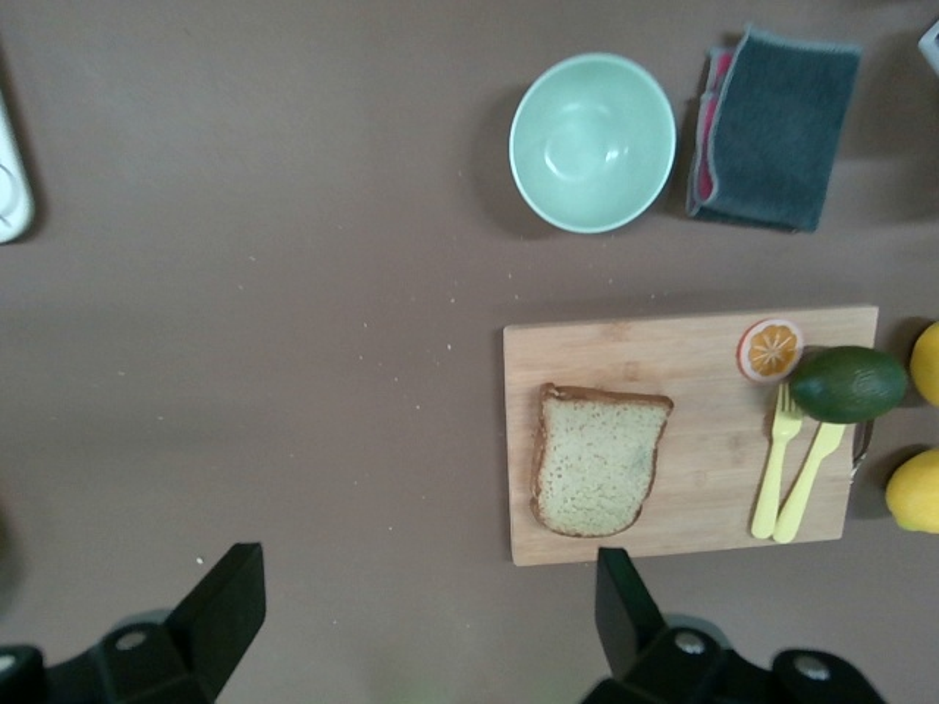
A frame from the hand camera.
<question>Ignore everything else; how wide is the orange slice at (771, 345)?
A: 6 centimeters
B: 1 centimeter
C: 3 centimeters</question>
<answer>A: 6 centimeters</answer>
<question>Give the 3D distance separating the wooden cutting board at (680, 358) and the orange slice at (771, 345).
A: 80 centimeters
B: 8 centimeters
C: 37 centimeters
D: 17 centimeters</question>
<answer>B: 8 centimeters</answer>
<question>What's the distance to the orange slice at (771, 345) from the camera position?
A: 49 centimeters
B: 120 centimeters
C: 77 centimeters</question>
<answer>A: 49 centimeters</answer>
